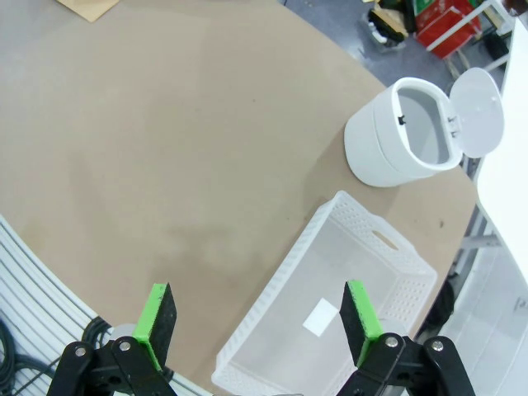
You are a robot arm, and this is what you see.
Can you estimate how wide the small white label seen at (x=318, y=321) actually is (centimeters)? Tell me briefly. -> The physical width of the small white label seen at (x=318, y=321) comes out to 5.0 centimeters.
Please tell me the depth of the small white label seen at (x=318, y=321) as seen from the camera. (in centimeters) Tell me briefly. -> The camera is separated from the small white label seen at (x=318, y=321) by 42.3 centimeters.
